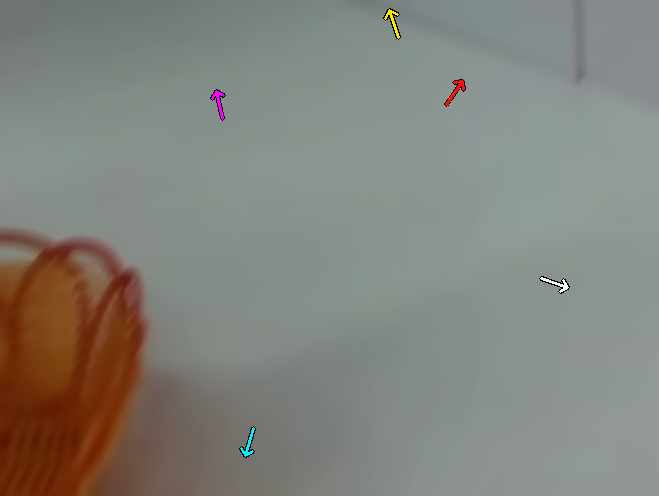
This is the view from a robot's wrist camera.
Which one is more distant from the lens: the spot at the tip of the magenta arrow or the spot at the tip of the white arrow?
the spot at the tip of the magenta arrow

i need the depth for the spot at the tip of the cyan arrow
about 42.6 cm

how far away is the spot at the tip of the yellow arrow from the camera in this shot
about 73.6 cm

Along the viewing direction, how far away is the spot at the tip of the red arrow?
about 65.0 cm

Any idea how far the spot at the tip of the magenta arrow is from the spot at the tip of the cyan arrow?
about 28.4 cm

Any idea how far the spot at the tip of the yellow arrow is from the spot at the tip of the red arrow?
about 10.1 cm

